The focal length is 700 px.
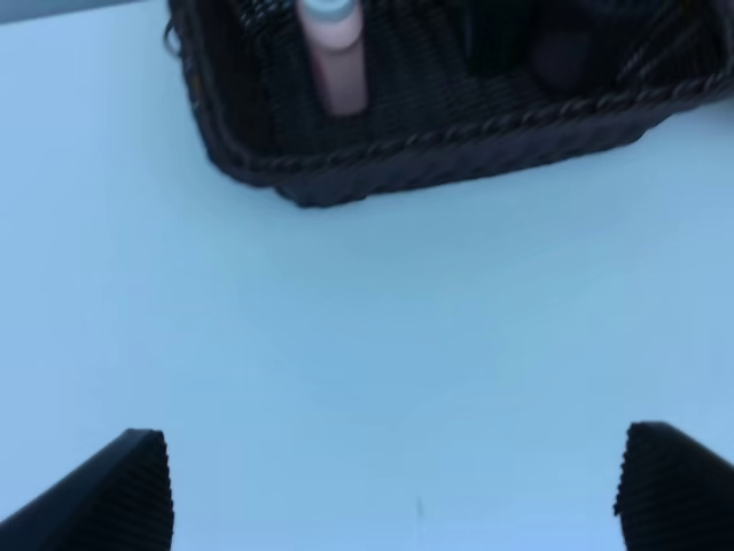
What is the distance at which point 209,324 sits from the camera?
43.2 centimetres

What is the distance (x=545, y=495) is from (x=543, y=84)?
26.5 cm

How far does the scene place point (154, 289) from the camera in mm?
439

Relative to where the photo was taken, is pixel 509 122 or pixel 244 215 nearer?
pixel 509 122

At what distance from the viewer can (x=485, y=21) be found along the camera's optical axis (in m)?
0.456

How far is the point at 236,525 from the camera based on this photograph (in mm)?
396

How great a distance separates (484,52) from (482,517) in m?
0.295

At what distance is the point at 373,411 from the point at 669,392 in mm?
176

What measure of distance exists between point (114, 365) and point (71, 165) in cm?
13.9

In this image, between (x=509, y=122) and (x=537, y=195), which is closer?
(x=509, y=122)

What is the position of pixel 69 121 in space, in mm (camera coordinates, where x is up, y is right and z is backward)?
(102, -199, -474)

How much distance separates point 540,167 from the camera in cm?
45.9

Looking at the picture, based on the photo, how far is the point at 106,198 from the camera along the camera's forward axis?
18.00 inches

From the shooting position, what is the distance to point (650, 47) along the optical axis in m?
0.443

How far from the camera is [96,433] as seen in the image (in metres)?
0.413

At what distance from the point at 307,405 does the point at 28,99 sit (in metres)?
0.284

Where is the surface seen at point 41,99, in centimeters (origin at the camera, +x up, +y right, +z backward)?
(11.8, -21.9, -47.9)

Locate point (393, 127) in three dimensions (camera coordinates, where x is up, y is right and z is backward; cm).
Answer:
(9.8, 2.0, -47.3)

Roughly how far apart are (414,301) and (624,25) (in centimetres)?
20.5

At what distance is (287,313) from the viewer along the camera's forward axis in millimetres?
433
